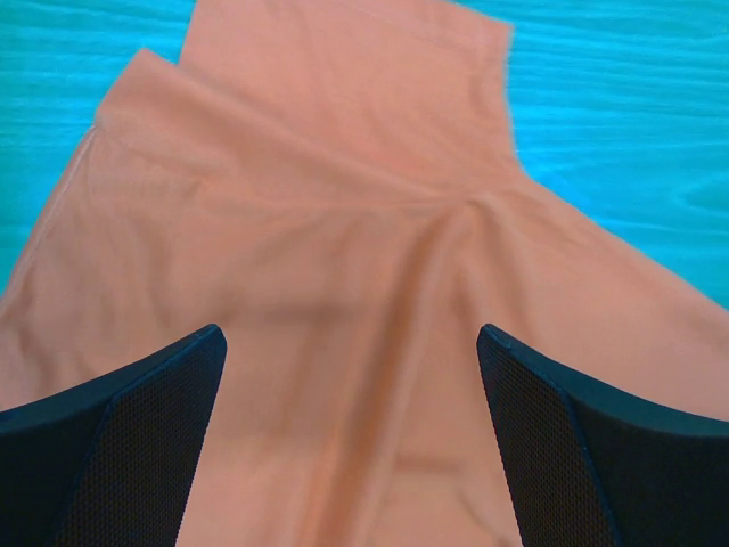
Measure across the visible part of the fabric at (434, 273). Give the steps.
True size ~ 35.4 cm
Opposite edges: (14, 273), (671, 273)
Size in the image = 671 - 14 = 657 px
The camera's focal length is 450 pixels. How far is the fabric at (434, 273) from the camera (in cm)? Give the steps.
Distance from the camera = focal length * true size / size in the image = 450 * 35.4 / 657 = 24.2 cm
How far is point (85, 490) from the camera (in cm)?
7.8
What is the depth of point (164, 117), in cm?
21.5
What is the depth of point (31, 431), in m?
0.066
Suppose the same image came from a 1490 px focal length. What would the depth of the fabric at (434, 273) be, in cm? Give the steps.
Distance from the camera = focal length * true size / size in the image = 1490 * 35.4 / 657 = 80.3 cm
